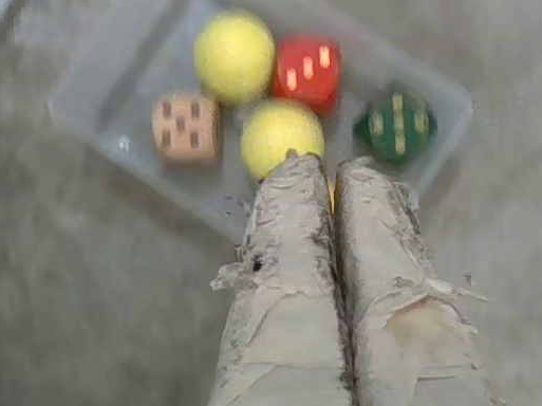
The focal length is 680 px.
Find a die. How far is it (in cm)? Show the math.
Location: (186, 135)
Endpoints: (185, 92), (185, 163)
Size in the image = 163 - 92 = 71 px
Physical size: about 5.4 cm
Depth = focal length * physical size / size in the image = 680 * 5.4 / 71 = 51.7 cm
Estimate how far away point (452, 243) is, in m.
0.56
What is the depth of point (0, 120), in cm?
57.5
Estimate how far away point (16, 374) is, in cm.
57.1
